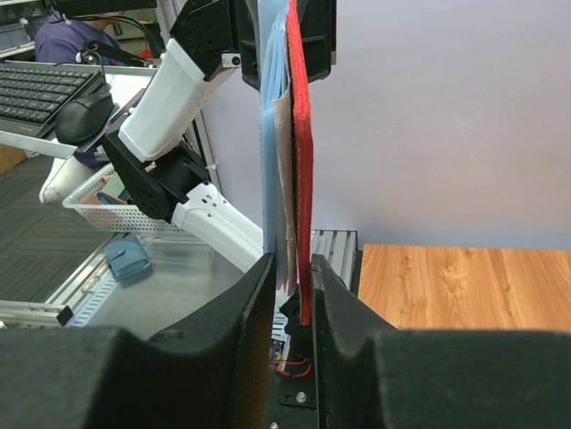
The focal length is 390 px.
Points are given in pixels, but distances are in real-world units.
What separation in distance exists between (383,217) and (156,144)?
49.5cm

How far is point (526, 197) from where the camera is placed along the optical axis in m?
0.707

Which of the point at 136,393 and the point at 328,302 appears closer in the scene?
the point at 136,393

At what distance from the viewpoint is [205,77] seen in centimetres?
39.2

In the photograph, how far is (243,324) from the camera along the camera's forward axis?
82mm

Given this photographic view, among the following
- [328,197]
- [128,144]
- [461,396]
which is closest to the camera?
[461,396]

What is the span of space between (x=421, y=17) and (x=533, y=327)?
0.512m

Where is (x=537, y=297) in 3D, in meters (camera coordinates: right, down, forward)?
(0.423, 0.139, 0.625)

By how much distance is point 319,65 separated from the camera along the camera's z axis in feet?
0.841

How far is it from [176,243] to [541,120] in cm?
76.4

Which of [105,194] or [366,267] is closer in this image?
[366,267]

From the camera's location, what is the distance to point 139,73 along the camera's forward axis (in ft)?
2.051

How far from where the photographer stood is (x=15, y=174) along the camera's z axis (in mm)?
3594

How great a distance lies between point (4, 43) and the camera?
145.89 inches

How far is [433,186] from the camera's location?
29.23 inches

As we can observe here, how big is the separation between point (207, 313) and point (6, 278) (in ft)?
8.894

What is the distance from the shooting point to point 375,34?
2.037ft

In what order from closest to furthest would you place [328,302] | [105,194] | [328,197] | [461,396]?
1. [461,396]
2. [328,302]
3. [328,197]
4. [105,194]

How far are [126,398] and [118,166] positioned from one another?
523mm

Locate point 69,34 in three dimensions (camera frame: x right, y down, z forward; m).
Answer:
(-0.669, -0.560, 1.243)

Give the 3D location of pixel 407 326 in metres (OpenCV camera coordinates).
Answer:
(0.197, 0.181, 0.619)

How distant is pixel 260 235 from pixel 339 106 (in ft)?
1.007

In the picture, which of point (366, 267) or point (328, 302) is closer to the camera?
point (328, 302)
